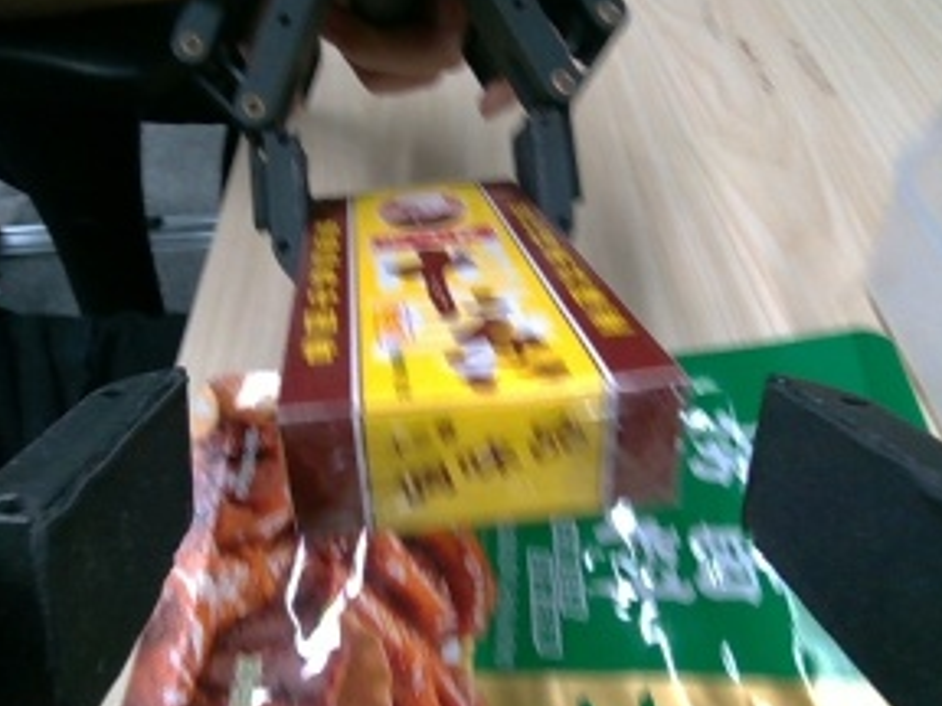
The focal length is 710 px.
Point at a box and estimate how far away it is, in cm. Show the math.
Position in the image: (482, 393)
Edge pixels: (286, 356), (665, 356)
Apparent size = 665 - 286 = 379 px
True size ≈ 6.5 cm
Distance from the camera = focal length × true size / apparent size = 710 × 6.5 / 379 = 12.2 cm
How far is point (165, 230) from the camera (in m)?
1.342
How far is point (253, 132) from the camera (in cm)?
18.1
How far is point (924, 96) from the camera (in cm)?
32.3
